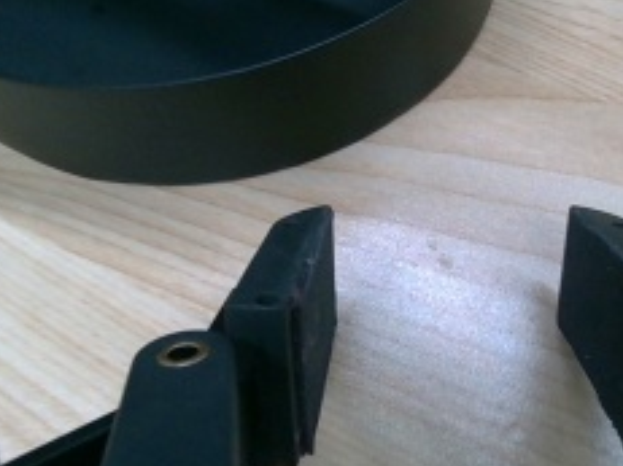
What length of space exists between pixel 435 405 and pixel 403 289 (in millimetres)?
23

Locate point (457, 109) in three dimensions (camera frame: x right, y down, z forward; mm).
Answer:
(34, -29, 133)

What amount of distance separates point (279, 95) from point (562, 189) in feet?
0.201

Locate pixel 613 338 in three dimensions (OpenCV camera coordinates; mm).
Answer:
(41, 14, 74)

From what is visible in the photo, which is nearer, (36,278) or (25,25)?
(36,278)

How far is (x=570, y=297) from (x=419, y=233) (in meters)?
0.035

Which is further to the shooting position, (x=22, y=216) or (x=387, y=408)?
(x=22, y=216)

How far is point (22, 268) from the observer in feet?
0.423

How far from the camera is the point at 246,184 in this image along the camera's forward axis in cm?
13.1

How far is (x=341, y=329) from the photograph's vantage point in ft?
0.363

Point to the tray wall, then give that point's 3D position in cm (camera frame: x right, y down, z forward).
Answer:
[273, 125], at (-0.7, -2.1, 11.7)

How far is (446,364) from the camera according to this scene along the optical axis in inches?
4.08

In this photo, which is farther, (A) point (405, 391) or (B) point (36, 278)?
(B) point (36, 278)

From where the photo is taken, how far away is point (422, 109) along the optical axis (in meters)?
0.134

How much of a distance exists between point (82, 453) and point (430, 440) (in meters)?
0.055

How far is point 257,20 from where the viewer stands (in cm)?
15.4

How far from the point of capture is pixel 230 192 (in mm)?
131

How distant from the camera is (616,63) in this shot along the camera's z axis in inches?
5.23
